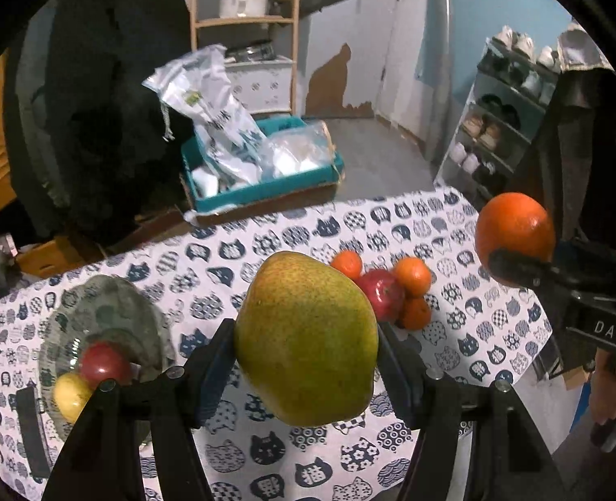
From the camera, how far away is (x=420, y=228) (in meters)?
0.434

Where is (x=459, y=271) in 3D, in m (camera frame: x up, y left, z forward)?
(-0.035, -0.271, 0.388)

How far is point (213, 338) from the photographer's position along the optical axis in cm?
9.2

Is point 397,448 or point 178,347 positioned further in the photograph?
point 178,347

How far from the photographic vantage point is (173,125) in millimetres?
462

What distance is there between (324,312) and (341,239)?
311 millimetres

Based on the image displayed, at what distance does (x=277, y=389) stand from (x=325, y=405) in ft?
0.061

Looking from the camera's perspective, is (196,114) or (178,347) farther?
(196,114)

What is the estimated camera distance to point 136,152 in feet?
1.489

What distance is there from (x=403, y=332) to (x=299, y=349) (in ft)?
0.917

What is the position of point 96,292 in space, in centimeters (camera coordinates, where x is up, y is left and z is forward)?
(-6.2, 32.1, 27.6)

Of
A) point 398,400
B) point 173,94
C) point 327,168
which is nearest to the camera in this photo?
point 398,400

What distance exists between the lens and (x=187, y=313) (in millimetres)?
269

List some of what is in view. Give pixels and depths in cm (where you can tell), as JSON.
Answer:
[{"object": "yellow fruit", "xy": [71, 395]}, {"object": "counter", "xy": [264, 464], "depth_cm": 17.6}, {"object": "teal box", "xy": [264, 186], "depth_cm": 49.3}, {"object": "big green-yellow pear", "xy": [307, 339], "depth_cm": 8.3}, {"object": "red apple", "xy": [381, 294], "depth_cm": 28.6}, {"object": "glass bowl", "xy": [114, 305]}]

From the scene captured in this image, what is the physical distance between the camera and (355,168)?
4.006ft

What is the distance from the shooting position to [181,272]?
1.001ft

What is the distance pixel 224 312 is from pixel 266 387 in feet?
0.722

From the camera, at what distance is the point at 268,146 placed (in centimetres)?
52.4
